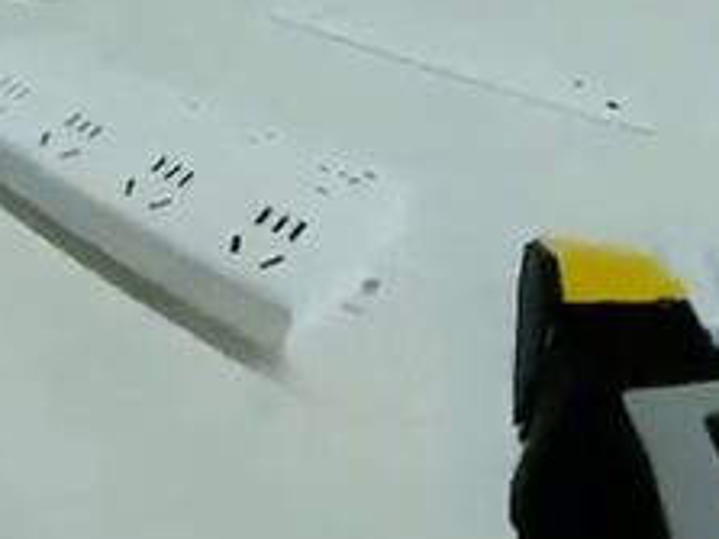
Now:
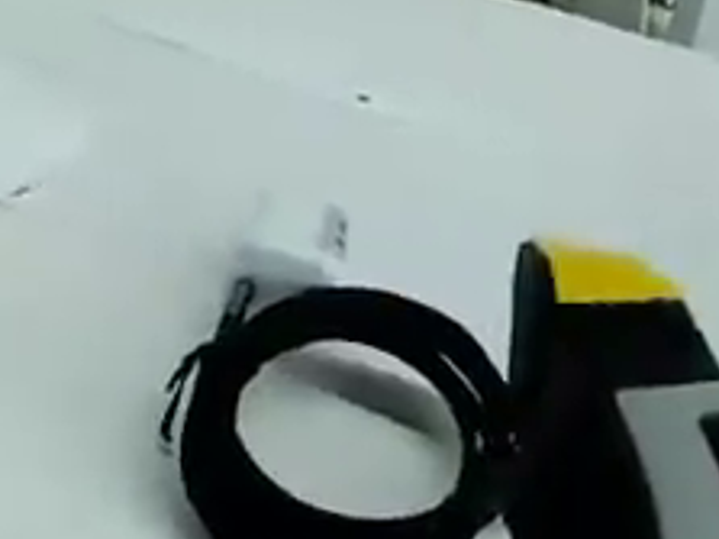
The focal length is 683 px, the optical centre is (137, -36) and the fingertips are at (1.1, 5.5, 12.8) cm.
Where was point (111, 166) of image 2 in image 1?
[427, 229]
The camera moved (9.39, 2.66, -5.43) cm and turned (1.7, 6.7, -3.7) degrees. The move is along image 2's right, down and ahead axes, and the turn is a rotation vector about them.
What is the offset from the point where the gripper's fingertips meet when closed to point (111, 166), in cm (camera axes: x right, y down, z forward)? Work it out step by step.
Match in image 1: (427, 229)
Lens distortion: too large to triangulate
Estimated depth ≈ 31.2 cm
Right of the camera ≈ -1.2 cm
Down from the camera ≈ 9.5 cm
From the fingertips = (right, down, depth) - fingertips = (-1.2, 9.5, 31.2) - (1.1, 5.5, 12.8) = (-2.3, 4.0, 18.4) cm
Is that point where the fingertips would close? no
